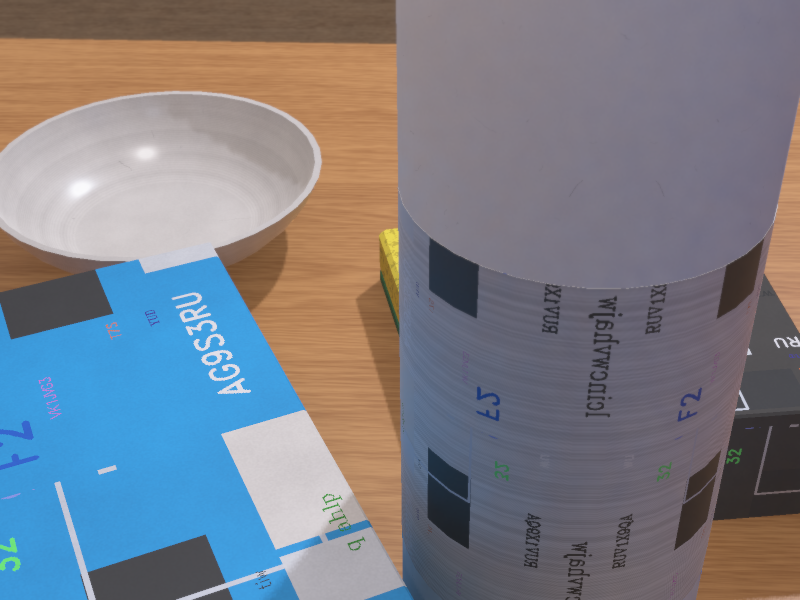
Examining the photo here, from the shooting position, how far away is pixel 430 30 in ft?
0.779

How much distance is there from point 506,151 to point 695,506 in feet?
0.386

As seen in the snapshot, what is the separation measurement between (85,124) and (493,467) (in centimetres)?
35.7

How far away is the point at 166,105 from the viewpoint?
0.587 meters

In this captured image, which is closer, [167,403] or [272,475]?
[272,475]

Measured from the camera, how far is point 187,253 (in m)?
0.422

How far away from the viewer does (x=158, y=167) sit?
58.2 centimetres

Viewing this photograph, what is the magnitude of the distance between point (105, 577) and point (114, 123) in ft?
1.059

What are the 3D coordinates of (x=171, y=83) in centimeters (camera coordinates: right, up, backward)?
(-12.7, 12.1, -67.3)

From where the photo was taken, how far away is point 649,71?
220 millimetres

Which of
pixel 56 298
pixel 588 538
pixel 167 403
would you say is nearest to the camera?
pixel 588 538

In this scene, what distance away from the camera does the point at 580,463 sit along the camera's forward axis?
279 millimetres

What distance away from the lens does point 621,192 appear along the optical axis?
0.236m

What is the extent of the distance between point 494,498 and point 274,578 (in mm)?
60

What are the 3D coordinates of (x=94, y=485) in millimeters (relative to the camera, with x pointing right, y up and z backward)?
(-84, -51, -332)

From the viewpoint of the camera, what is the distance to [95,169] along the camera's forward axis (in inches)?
22.57

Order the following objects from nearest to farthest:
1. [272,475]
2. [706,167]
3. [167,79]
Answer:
[706,167]
[272,475]
[167,79]

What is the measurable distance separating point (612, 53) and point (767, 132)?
0.043 meters

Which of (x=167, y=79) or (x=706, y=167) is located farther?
(x=167, y=79)

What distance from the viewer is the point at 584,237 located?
0.242 m

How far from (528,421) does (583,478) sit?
21mm

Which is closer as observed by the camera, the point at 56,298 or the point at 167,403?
the point at 167,403

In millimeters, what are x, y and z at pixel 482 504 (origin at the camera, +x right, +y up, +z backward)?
(20, -50, -297)
